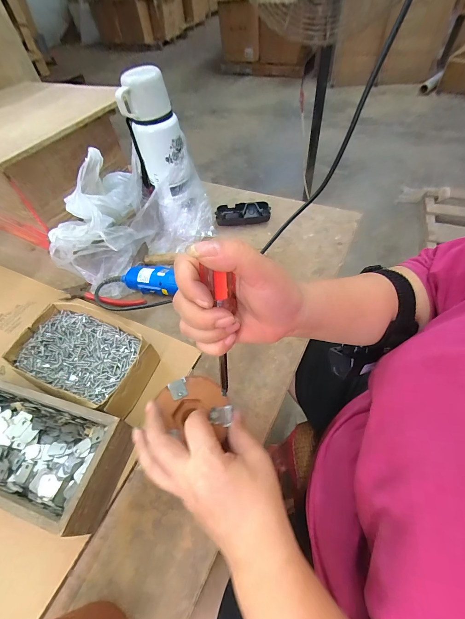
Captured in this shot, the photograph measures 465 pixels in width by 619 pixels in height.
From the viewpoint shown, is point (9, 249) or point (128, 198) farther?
point (9, 249)

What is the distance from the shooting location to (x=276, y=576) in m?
0.17

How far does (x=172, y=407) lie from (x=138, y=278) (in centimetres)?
26.0

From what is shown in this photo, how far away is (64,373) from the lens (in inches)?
14.41

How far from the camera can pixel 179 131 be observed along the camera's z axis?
0.45 meters

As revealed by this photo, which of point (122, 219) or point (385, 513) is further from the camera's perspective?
point (122, 219)

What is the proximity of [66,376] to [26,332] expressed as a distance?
0.09 metres

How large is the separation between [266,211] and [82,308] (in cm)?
38.9

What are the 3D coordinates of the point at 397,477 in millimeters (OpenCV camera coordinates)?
(106, 108, 178)

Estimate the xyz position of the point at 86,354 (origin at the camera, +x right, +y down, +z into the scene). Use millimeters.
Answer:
(-204, 63, 389)

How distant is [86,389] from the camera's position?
347 millimetres

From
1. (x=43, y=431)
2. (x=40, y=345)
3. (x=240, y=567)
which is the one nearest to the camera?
(x=240, y=567)

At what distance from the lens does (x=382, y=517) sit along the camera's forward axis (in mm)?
189

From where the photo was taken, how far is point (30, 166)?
0.45m

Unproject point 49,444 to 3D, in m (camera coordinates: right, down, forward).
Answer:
(-0.209, 0.153, 0.317)

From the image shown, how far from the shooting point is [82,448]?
30.6cm

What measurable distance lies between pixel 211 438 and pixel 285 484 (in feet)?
1.99

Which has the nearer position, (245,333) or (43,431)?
(245,333)

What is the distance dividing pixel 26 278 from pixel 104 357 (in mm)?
276

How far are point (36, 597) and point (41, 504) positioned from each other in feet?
0.26

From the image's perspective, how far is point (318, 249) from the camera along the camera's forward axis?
0.52m

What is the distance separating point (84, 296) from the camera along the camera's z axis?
47.6cm

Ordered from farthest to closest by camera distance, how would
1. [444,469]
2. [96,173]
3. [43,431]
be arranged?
[96,173]
[43,431]
[444,469]
